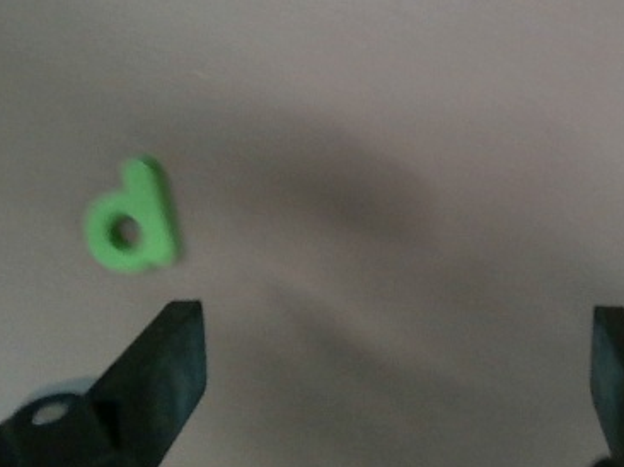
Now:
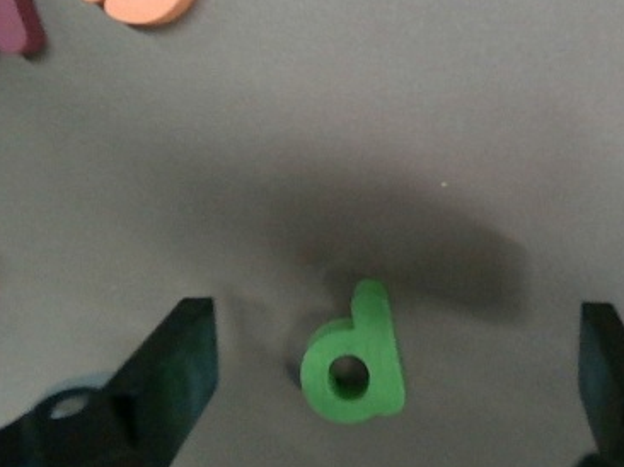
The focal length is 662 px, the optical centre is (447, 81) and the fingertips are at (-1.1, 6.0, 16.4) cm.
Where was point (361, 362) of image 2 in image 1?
[134, 220]
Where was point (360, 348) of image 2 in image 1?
[132, 209]
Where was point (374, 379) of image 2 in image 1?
[142, 232]
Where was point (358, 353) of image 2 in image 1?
[131, 213]
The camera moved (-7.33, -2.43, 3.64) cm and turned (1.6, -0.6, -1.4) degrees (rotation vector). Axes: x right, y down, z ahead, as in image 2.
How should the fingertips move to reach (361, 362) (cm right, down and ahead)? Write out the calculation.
In image 1: (134, 220)
Lens distortion: small
Corrected for the turn = (134, 220) rotated by (-1.6, 0.6, 1.4) degrees = (137, 231)
Parallax in x = 137 - 361 = -224 px
Pixels from centre = 137 - 447 = -310 px
Depth = (focal length · move right - pixels from centre · move ahead) / parallax = (662 · (-7.33) - (-310) · 3.64) / (-224) = (-4852.46 - (-1128.4)) / (-224) = -3724.06 / (-224) = 16.6 cm
Right of the camera = (x - centre x) · depth / focal length = (361 - 447) · 16.6 / 662 = -2.2 cm
Down from the camera = (y - centre y) · depth / focal length = (362 - 81) · 16.6 / 662 = 7.0 cm
From the fingertips = (right, down, depth) - fingertips = (-2.2, 7.0, 16.6) - (-1.1, 6.0, 16.4) = (-1.1, 1.0, 0.2) cm
Between the fingers? maybe
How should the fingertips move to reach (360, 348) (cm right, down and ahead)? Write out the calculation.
In image 1: (132, 209)
Lens distortion: small
Corrected for the turn = (132, 209) rotated by (-1.6, 0.6, 1.4) degrees = (135, 220)
Parallax in x = 135 - 360 = -225 px
Pixels from centre = 135 - 447 = -312 px
Depth = (focal length · move right - pixels from centre · move ahead) / parallax = (662 · (-7.33) - (-312) · 3.64) / (-225) = (-4852.46 - (-1135.68)) / (-225) = -3716.78 / (-225) = 16.5 cm
Right of the camera = (x - centre x) · depth / focal length = (360 - 447) · 16.5 / 662 = -2.2 cm
Down from the camera = (y - centre y) · depth / focal length = (348 - 81) · 16.5 / 662 = 6.7 cm
From the fingertips = (right, down, depth) - fingertips = (-2.2, 6.7, 16.5) - (-1.1, 6.0, 16.4) = (-1.1, 0.7, 0.1) cm
Between the fingers? yes
